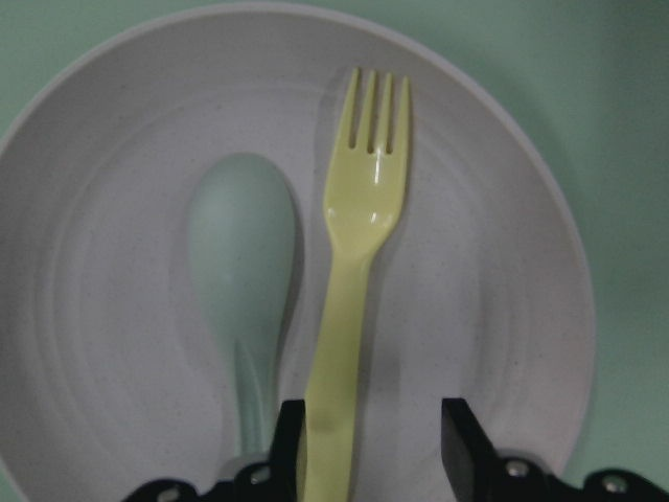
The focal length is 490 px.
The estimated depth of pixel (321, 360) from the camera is 16.0 cm.
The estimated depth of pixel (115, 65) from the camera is 14.2 cm.
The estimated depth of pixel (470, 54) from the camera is 15.5 cm.
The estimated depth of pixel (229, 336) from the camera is 16.1 cm.
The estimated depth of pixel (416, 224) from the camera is 15.9 cm.
